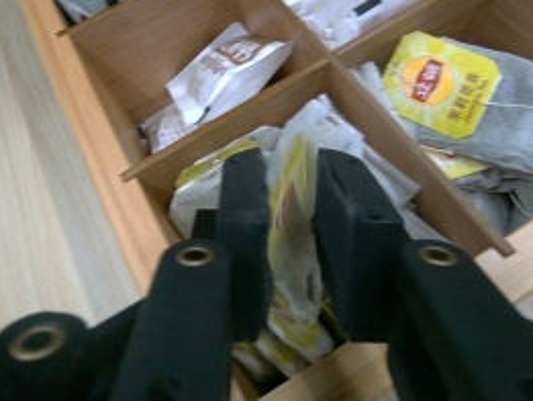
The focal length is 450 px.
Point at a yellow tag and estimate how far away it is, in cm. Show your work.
Pixel: (442, 78)
Edges: (388, 63), (484, 103)
Size in pixels = √((484 - 388)² + (103 - 63)²) = 104 px
True size ≈ 3.1 cm
Distance = focal length · true size / size in pixels = 450 · 3.1 / 104 = 13.4 cm
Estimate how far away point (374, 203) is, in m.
0.076
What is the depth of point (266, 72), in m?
0.156
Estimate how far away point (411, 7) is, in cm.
13.9
